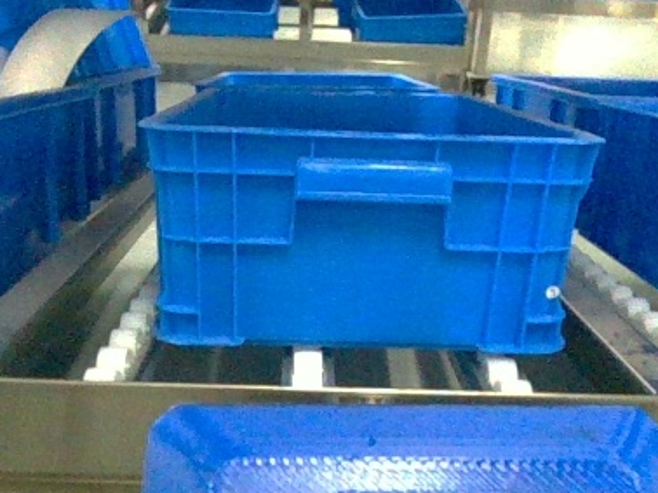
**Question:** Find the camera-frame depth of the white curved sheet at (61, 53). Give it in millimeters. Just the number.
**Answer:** 792

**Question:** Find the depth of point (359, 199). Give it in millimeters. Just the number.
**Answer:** 463

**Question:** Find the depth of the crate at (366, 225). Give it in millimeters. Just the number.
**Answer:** 489

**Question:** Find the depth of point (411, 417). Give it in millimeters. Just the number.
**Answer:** 75

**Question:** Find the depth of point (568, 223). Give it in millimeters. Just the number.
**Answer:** 501

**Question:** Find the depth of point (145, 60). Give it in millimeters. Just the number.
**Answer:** 1217

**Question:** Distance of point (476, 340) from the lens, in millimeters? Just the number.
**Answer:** 524

